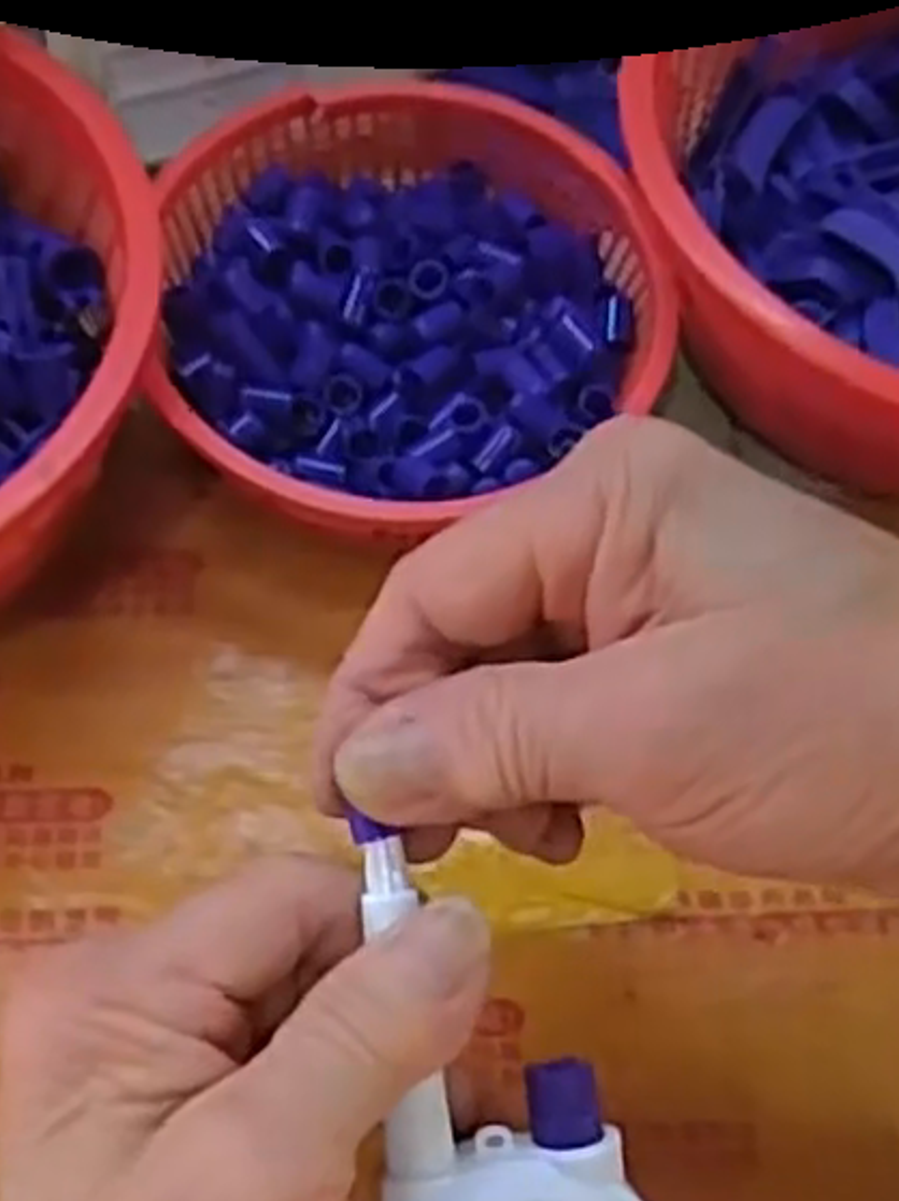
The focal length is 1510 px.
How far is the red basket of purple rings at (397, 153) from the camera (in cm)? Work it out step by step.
Opposite edges: (155, 341), (679, 337)
Physical span ≈ 13.9 cm
Span in pixels = √((679 − 155)² + (341 − 337)²) = 524 px
Distance = focal length × physical span ÷ span in pixels = 1510 × 13.9 ÷ 524 = 40.1 cm
